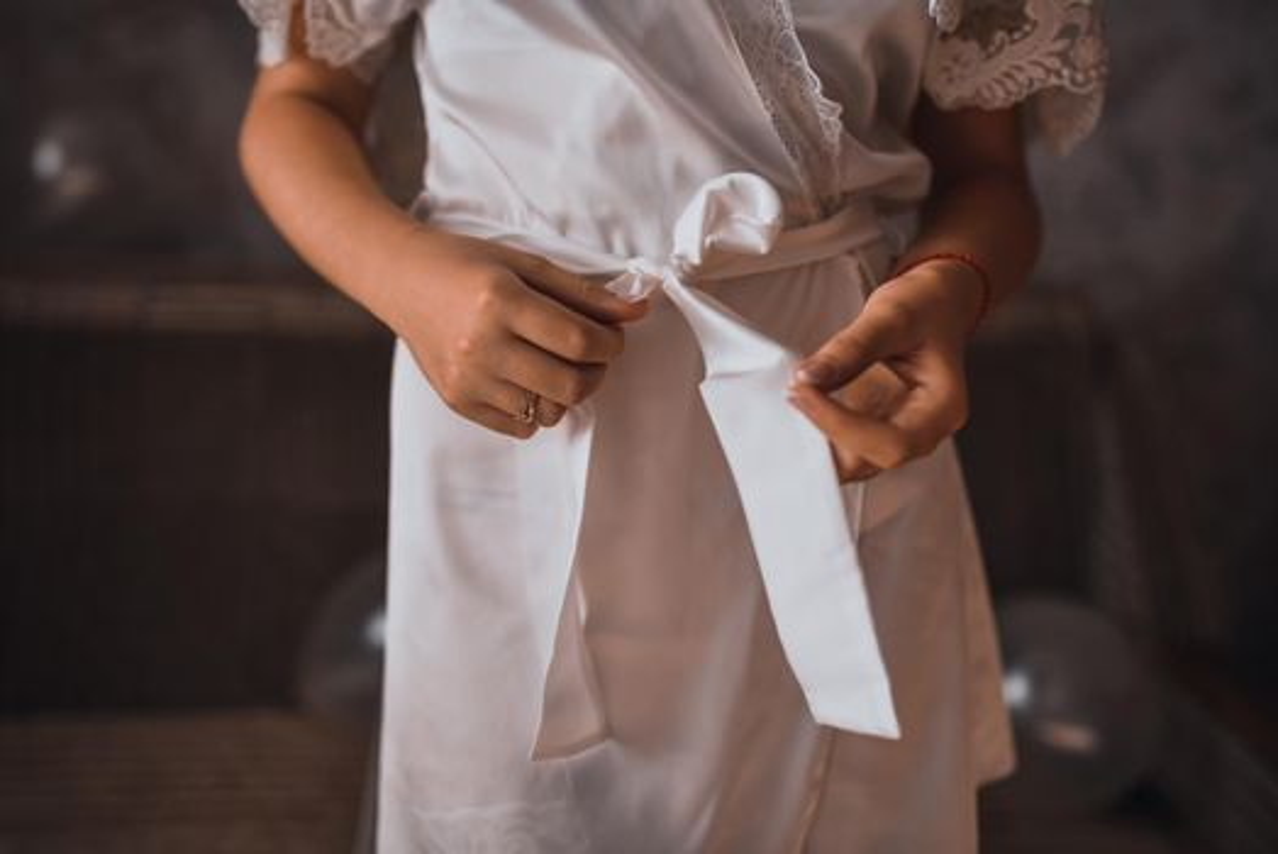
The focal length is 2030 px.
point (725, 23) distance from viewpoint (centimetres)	114.1
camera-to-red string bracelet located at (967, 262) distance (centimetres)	122.0
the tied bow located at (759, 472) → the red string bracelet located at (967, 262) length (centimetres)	20.2
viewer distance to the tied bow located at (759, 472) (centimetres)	112.7
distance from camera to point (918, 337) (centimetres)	115.4
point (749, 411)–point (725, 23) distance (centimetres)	21.9
